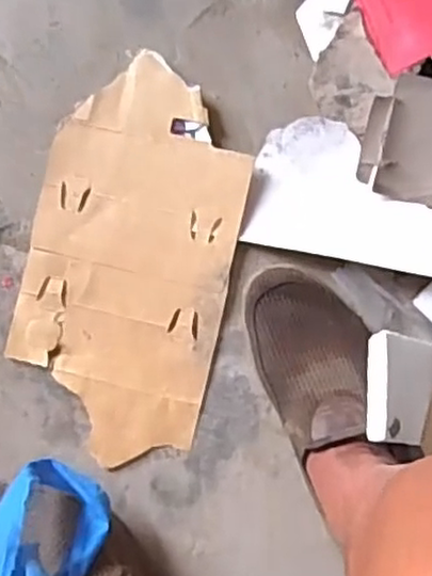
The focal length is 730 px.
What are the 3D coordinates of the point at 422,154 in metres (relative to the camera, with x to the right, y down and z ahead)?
(0.184, -0.119, 0.641)

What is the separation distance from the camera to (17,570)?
572 millimetres

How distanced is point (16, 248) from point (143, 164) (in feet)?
0.478

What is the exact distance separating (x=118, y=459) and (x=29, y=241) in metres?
0.221

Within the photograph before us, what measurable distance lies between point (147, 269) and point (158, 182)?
8.1 centimetres

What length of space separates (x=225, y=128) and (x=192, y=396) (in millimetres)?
251

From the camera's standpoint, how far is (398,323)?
0.670 meters

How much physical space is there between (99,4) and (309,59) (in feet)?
0.689

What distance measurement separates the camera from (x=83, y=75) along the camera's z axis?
0.692m

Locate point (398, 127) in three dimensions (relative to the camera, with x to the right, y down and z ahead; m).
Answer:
(0.163, -0.143, 0.642)

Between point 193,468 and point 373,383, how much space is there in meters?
0.194

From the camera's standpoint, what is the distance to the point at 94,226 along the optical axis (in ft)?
2.251

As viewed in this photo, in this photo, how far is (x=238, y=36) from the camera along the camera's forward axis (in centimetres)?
69.0

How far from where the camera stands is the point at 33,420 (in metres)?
0.689

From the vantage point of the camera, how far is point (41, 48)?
698 mm

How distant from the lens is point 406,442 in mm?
589

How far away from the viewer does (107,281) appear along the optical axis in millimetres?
683

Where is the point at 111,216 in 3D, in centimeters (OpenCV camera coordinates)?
(-9.8, -6.8, 68.3)
